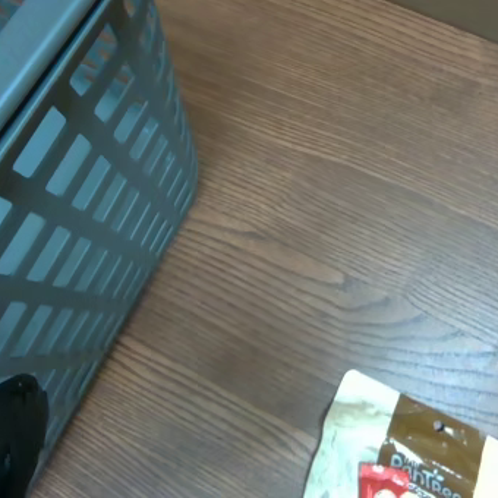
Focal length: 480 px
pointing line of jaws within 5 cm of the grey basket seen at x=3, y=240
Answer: nope
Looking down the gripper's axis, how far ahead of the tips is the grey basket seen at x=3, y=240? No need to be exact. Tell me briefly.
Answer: Looks like 8 cm.
